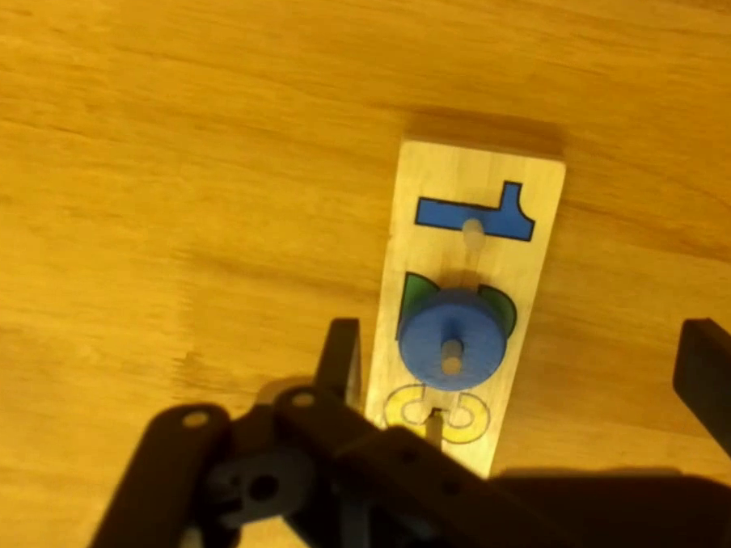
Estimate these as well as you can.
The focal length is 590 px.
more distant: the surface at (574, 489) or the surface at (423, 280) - The surface at (423, 280).
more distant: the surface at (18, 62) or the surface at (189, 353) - The surface at (189, 353).
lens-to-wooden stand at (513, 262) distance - 20 cm.
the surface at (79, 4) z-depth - 19 cm.
